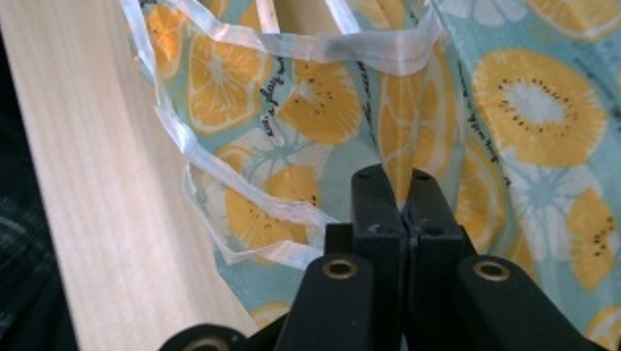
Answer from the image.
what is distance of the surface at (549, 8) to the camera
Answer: The z-distance from the camera to the surface at (549, 8) is 8in.
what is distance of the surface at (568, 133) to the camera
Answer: The z-distance from the camera to the surface at (568, 133) is 7in.
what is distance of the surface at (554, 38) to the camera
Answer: The z-distance from the camera to the surface at (554, 38) is 8in.
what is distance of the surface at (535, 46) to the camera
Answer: The z-distance from the camera to the surface at (535, 46) is 8in.
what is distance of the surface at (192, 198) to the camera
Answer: The z-distance from the camera to the surface at (192, 198) is 8in.
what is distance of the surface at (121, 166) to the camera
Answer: The z-distance from the camera to the surface at (121, 166) is 8in.
